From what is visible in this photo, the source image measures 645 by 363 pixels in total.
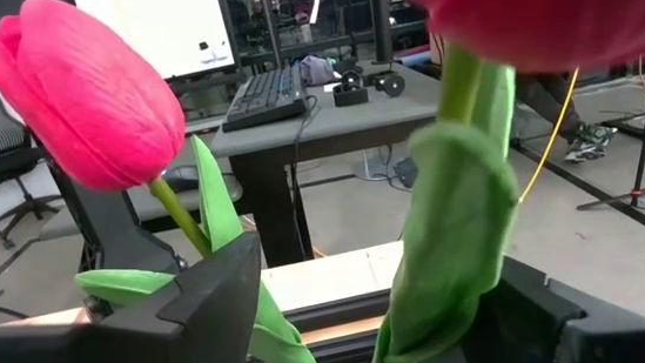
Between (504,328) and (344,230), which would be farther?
(344,230)

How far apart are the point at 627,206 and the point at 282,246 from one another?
1.992 meters

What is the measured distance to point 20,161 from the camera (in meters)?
2.757

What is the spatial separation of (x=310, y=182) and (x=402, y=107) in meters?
2.185

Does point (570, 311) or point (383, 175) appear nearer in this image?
point (570, 311)

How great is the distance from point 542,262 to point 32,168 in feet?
11.238

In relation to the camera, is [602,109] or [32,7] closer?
[32,7]

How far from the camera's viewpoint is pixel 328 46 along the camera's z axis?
3224mm

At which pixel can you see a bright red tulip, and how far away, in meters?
[78,87], 0.076 meters

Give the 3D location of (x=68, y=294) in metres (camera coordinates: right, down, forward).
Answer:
(-1.343, 0.597, 1.985)

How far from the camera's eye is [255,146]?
2.046 ft

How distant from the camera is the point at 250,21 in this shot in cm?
305.4

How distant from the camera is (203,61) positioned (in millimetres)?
2680

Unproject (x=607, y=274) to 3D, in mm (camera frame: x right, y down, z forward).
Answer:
(1147, 373, 1528)

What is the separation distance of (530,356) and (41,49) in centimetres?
10.8

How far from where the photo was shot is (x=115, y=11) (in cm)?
250.4

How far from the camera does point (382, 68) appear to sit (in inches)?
37.82

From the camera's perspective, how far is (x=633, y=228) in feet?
5.740
